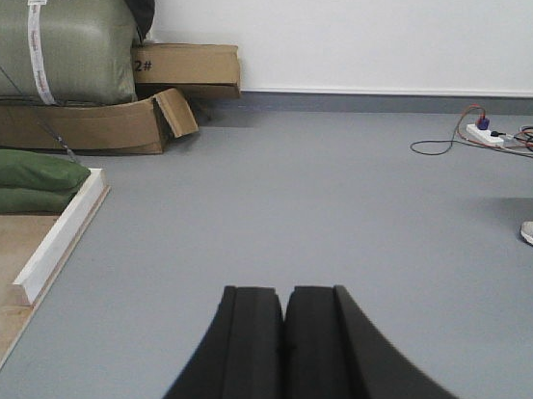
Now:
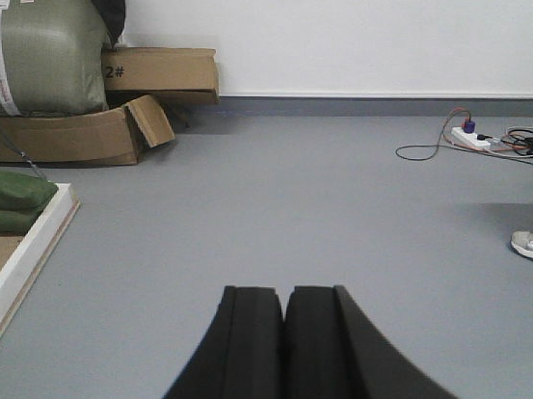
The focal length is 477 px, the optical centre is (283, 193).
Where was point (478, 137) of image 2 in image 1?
[492, 134]
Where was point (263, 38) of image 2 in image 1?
[284, 35]
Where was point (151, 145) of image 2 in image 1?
[176, 135]
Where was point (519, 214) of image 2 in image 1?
[531, 208]
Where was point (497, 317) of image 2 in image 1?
[504, 300]
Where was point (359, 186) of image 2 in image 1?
[374, 178]
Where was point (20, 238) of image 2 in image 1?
[56, 217]
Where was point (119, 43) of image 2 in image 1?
[147, 39]
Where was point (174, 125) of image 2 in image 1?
[198, 118]
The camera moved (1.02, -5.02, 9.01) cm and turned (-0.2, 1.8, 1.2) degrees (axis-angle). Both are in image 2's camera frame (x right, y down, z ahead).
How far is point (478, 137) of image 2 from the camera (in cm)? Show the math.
Same point in image 1: (492, 134)
Lens distortion: small
Corrected for the turn = (492, 134) rotated by (0.2, -1.8, -1.2) degrees = (473, 129)
Disparity in y = 129 - 137 = -8 px, too small to triangulate
Depth by eye: about 232.9 cm
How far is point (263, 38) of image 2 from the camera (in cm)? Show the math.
Same point in image 1: (284, 35)
Lens distortion: small
Corrected for the turn = (284, 35) rotated by (0.2, -1.8, -1.2) degrees = (266, 33)
Disparity in y = 33 - 38 = -5 px, too small to triangulate
Depth by eye: about 237.6 cm
